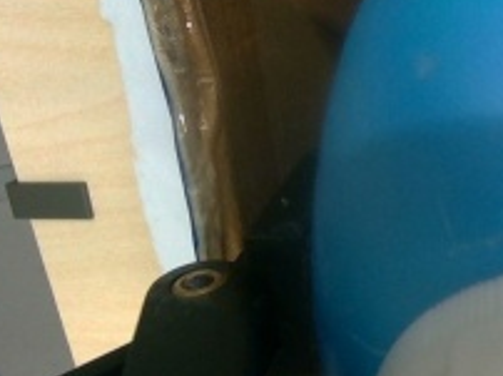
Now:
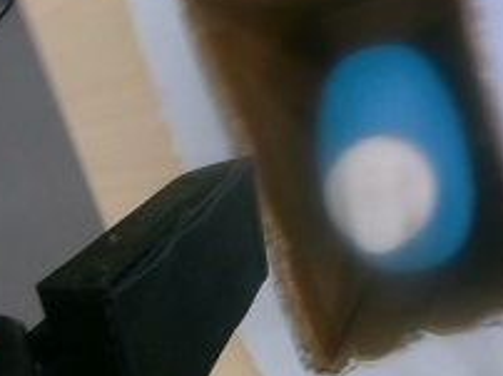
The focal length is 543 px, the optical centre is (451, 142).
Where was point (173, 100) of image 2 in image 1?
out of view
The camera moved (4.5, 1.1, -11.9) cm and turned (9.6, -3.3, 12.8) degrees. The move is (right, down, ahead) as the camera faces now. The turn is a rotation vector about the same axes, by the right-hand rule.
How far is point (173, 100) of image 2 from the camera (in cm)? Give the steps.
In image 1: out of view, so can't triangulate
Depth ≈ 37.4 cm
